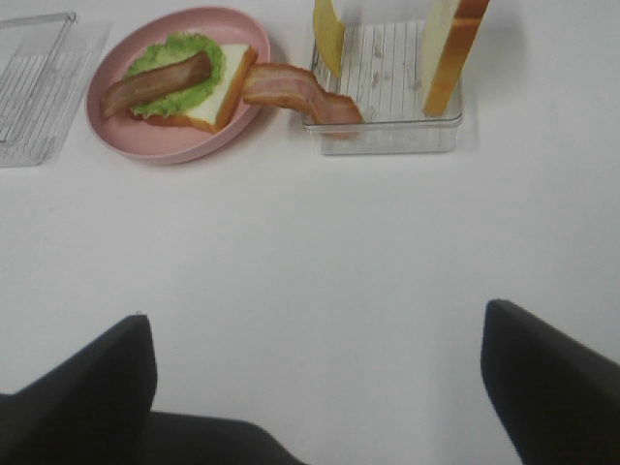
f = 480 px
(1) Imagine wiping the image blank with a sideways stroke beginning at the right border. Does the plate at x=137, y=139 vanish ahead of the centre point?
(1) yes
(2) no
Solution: 2
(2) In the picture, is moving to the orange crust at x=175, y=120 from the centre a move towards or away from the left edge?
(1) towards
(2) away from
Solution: 1
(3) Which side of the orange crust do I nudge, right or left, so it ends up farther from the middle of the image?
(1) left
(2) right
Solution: 2
